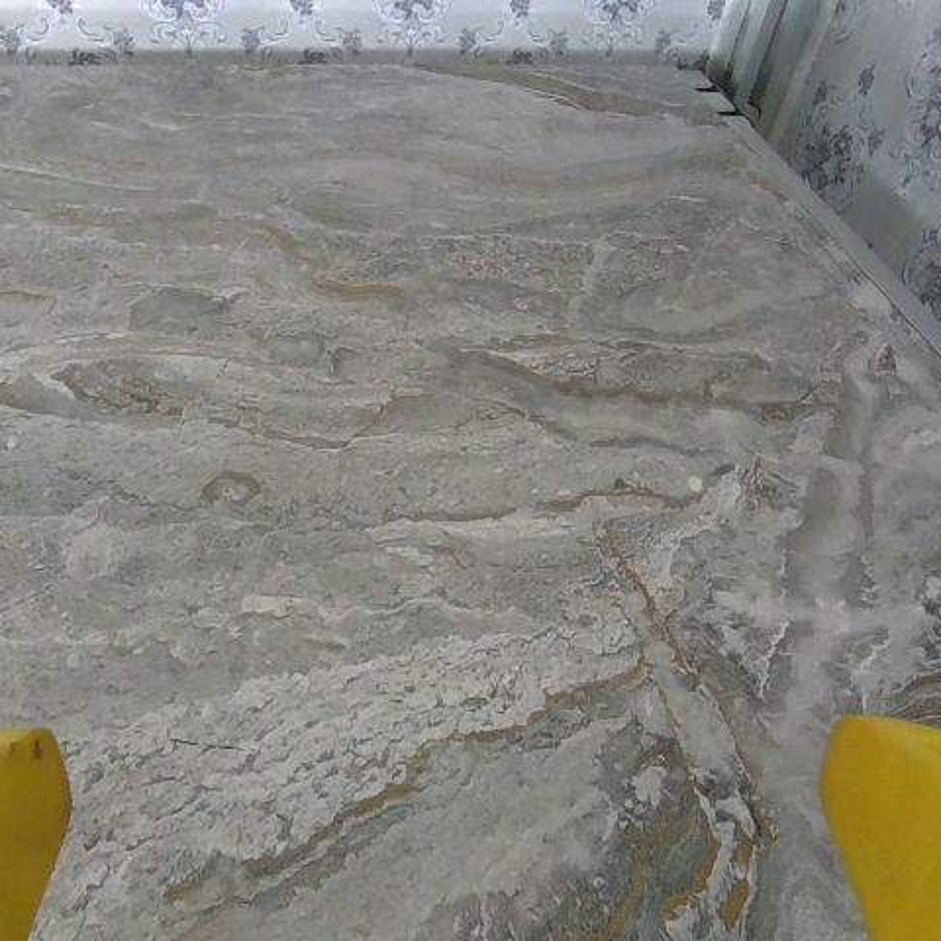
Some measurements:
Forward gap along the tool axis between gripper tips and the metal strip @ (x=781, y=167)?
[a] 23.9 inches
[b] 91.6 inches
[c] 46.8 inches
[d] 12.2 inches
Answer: d
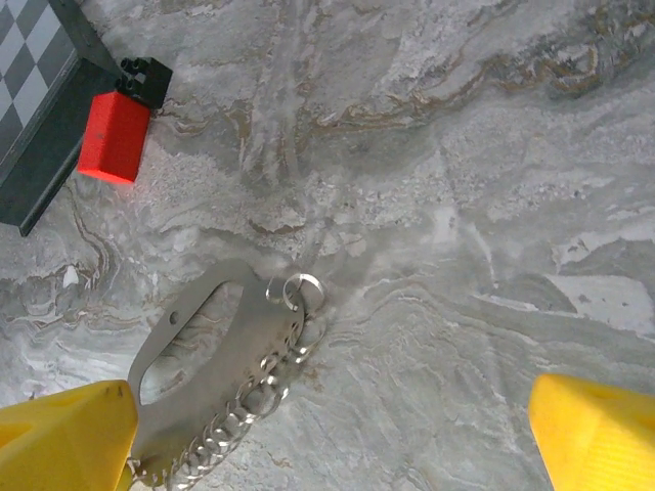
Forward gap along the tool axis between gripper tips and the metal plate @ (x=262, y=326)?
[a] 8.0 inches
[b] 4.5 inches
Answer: b
